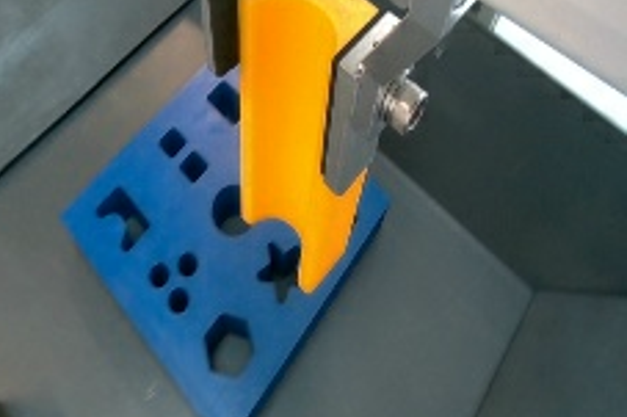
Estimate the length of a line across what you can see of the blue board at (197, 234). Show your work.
Physical size: about 23.1 cm
Edges: (110, 165), (311, 325)
Size in the image = sqrt((311 - 110)^2 + (325 - 165)^2) = 257 px
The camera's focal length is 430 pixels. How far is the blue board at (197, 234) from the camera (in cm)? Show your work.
Depth = focal length * physical size / size in the image = 430 * 23.1 / 257 = 38.6 cm
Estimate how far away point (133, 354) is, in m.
0.413
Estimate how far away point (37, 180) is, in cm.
48.7
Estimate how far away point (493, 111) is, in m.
0.392
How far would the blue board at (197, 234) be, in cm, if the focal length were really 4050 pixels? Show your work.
Depth = focal length * physical size / size in the image = 4050 * 23.1 / 257 = 364.0 cm
